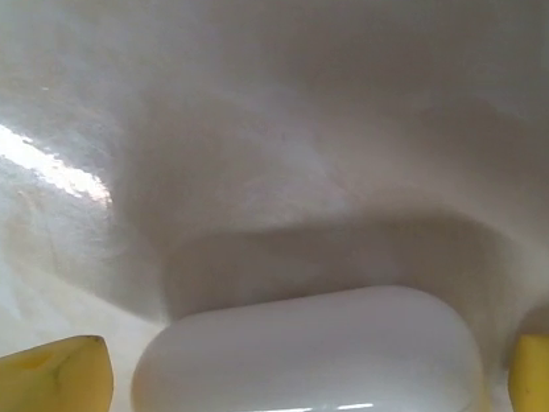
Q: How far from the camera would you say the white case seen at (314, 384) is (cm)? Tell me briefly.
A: Depth: 7.7 cm.
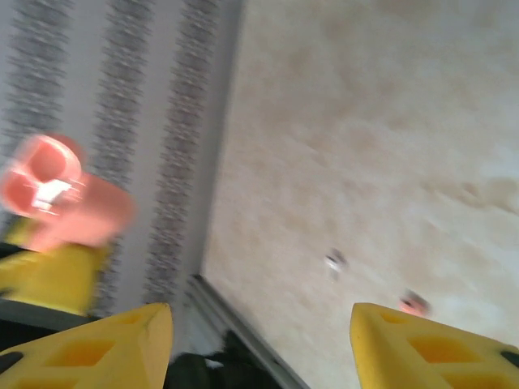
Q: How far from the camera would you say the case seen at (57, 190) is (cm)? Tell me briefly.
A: Depth: 15.1 cm.
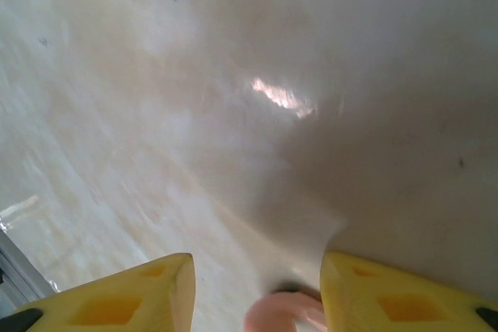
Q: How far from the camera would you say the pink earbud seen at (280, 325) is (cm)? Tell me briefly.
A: Depth: 10.1 cm.
